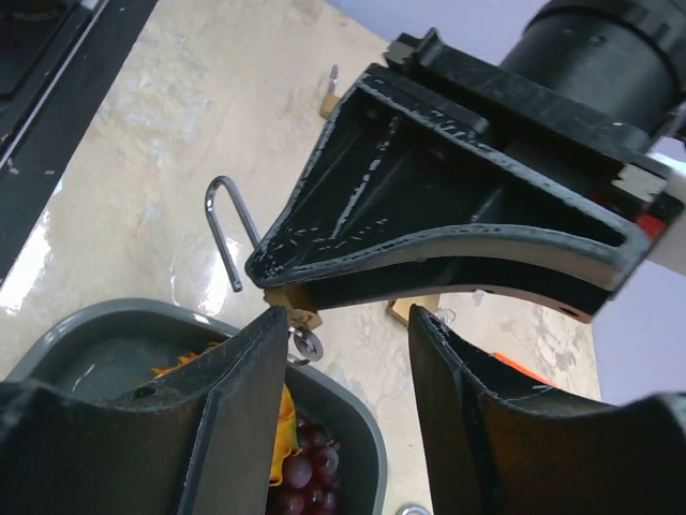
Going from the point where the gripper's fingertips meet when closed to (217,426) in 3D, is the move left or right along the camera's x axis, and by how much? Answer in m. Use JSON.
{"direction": "left", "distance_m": 0.022}

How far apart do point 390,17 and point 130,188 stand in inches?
18.17

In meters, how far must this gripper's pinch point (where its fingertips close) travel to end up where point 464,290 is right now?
0.050

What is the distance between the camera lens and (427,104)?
127 mm

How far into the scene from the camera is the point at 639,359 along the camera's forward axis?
0.579 meters

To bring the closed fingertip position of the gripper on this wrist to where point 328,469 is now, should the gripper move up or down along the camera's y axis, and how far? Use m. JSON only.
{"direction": "down", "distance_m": 0.123}

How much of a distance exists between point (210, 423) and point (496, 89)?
0.113 meters

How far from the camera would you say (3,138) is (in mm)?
313

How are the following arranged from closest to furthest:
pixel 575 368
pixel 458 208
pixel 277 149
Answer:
pixel 458 208
pixel 277 149
pixel 575 368

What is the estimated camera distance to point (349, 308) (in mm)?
429

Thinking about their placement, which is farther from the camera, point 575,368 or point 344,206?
point 575,368

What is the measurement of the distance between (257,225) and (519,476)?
14.69 inches

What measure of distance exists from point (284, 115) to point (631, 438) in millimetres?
482

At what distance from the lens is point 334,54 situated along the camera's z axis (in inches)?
21.69

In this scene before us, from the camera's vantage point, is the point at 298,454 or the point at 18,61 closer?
the point at 298,454

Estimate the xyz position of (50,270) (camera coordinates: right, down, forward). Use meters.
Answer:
(-0.219, 0.005, 0.304)

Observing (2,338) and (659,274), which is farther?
(659,274)

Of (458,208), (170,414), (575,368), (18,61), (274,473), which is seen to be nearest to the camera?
(170,414)

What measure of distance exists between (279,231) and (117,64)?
0.350 m

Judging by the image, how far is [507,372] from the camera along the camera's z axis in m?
0.087

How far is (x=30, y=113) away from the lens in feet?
1.102

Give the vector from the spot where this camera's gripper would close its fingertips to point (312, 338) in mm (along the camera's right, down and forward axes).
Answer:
(-14, 11, 15)

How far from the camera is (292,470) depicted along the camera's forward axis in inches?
10.79

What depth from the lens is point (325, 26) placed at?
560mm

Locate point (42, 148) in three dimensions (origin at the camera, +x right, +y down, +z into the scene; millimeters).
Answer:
(-246, -92, 331)

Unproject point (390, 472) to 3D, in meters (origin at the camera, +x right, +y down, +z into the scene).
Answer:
(0.036, 0.194, 0.390)

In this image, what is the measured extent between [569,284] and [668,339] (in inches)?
21.69
